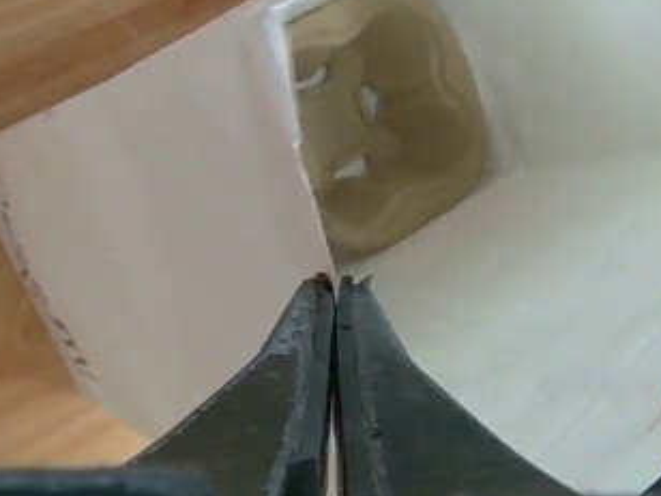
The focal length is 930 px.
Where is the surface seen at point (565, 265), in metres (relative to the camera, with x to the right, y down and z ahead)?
(0.073, 0.005, 0.288)

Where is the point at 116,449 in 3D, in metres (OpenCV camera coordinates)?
(-0.089, 0.084, 0.397)

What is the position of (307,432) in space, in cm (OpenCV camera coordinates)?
(-0.2, 1.7, 8.9)

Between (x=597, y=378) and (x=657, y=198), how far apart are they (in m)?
0.095

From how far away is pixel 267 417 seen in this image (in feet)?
0.298

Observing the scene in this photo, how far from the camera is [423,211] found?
16.38 inches

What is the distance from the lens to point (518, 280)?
298 millimetres

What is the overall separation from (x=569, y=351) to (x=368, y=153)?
0.662 ft

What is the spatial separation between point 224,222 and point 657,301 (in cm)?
11.9

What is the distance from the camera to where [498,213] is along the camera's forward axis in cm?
36.8

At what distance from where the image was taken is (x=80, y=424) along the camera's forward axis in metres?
0.389

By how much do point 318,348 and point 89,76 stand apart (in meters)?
0.310

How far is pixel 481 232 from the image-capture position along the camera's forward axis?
358mm

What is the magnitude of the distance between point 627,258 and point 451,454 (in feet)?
0.664

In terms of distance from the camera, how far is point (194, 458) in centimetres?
8.0

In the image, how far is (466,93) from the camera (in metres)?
0.402

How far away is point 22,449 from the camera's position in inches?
14.88
